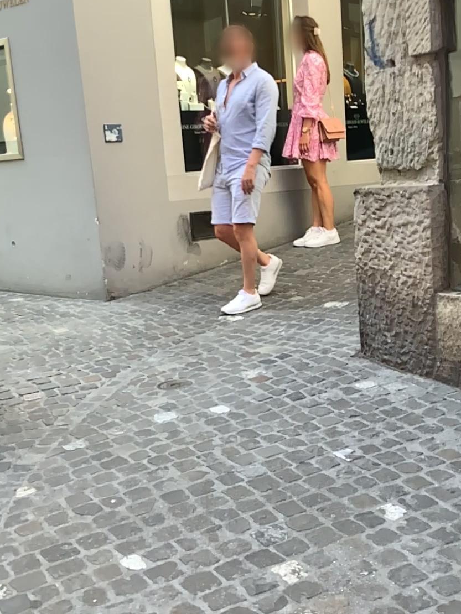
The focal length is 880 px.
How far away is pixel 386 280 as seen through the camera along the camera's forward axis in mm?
4065

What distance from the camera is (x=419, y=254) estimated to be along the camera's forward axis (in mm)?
3897

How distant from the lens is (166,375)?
14.4 feet

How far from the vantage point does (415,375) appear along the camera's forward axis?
158 inches

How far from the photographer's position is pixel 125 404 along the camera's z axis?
13.2 feet

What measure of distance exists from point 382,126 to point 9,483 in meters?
2.24

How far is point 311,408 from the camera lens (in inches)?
146

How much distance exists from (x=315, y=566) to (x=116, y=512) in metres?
0.77

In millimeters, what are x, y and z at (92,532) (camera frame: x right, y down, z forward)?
(-443, 722, 2800)

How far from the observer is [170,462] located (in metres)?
3.32

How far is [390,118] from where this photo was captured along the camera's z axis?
13.0 ft

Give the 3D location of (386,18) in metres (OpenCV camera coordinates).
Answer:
(0.67, -1.22, 3.83)

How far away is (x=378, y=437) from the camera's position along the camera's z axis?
3.36 metres

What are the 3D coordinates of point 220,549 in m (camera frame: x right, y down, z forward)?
(-0.03, 0.74, 2.64)
